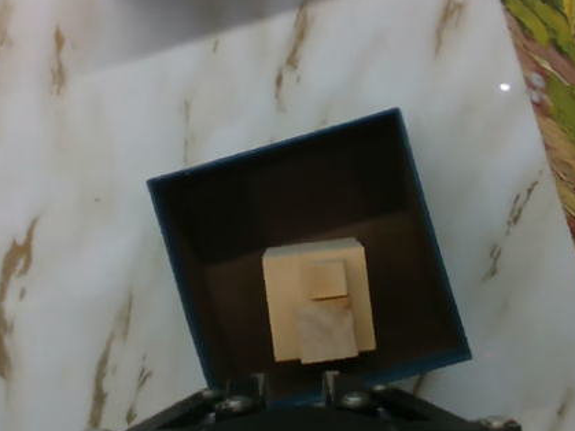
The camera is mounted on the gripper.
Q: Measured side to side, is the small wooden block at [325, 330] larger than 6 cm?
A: Nope
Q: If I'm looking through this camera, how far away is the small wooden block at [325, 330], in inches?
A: Approx. 13 in
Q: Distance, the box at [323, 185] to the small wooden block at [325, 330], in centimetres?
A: Approx. 11 cm
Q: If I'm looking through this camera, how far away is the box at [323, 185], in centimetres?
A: Approx. 41 cm
